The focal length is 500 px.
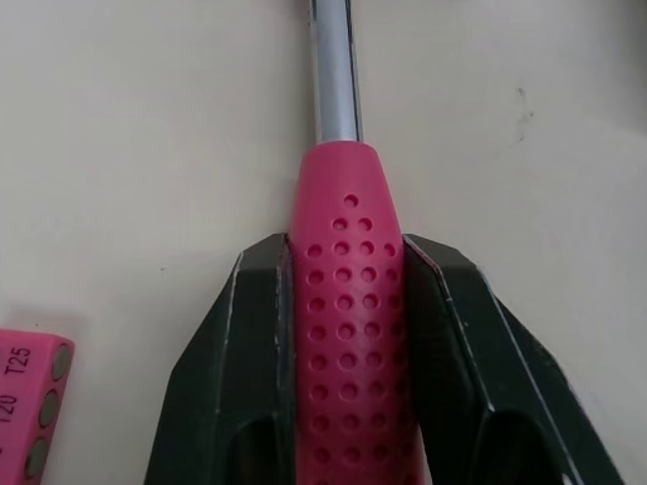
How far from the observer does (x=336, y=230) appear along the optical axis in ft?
0.278

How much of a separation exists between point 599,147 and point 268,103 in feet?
0.255

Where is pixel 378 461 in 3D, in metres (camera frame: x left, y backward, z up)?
(-0.008, -0.075, -0.033)

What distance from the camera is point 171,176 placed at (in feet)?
0.338

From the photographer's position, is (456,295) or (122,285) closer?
(456,295)

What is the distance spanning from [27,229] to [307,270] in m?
0.059

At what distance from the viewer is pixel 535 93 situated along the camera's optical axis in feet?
0.381

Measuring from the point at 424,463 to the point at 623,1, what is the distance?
4.94 inches

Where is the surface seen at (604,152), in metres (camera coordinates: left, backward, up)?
(-0.066, -0.113, 0.021)

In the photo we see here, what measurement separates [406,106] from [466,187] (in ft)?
0.077

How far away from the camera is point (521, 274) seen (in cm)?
10.3

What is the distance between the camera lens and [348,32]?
0.104 meters

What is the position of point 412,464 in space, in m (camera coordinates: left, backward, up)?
(-0.014, -0.077, -0.034)

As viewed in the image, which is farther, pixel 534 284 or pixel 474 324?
pixel 534 284

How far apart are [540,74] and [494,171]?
30 mm

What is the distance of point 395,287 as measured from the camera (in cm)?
8.3

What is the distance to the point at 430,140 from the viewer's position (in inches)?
4.35

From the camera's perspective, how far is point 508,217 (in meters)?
0.106

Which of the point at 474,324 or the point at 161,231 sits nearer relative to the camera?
the point at 474,324

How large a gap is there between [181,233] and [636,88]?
11.3cm

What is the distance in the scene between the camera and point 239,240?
99 mm
